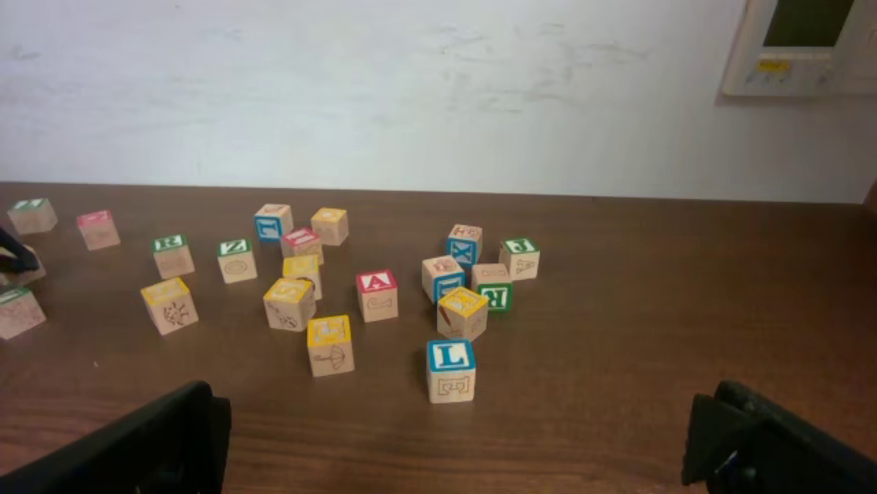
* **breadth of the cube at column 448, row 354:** 3.1 cm
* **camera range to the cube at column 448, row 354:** 30.1 cm
